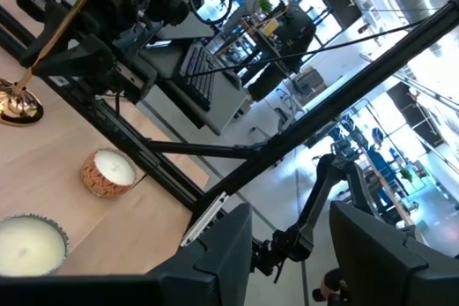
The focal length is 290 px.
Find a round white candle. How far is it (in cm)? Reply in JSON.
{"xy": [114, 167], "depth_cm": 36.0}
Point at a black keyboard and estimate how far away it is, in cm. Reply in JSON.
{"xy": [196, 85], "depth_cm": 93.3}
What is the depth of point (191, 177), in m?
0.801
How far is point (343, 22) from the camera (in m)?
4.276
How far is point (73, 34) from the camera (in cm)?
34.1
